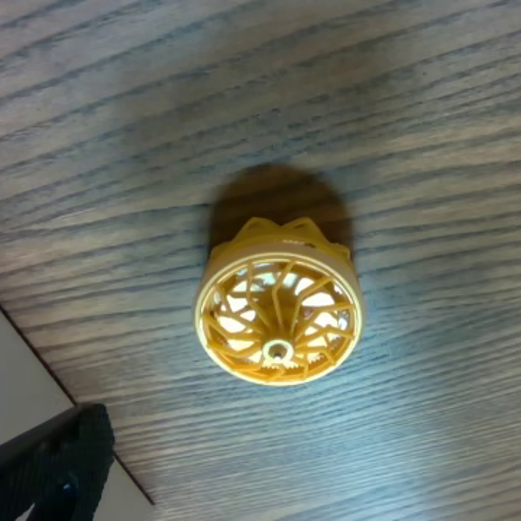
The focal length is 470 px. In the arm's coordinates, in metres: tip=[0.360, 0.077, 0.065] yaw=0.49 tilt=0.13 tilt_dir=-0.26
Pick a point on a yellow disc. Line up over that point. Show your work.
Yellow disc: at (280, 306)
Spot straight below the gripper: (311, 302)
Error right in the picture ≈ -0.009 m
Error up in the picture ≈ 0.000 m
Picture right, in the arm's axes = (cos(yaw), sin(yaw)) = (cos(0.49), sin(0.49)) = (0.882, 0.471)
Picture up, in the arm's axes = (-sin(yaw), cos(yaw)) = (-0.471, 0.882)
Move = error right × picture right + error up × picture up = -0.009 × (0.882, 0.471) + 0.000 × (-0.471, 0.882) = (-0.008, -0.004) m
Target = tip + move = (0.360, 0.077) + (-0.008, -0.004) = (0.352, 0.073) m
Length of the move = √((-0.008)² + (-0.004)²) = 0.009 m
Already lined up (within 0.02 m)? 0.009 < 0.02, so yes
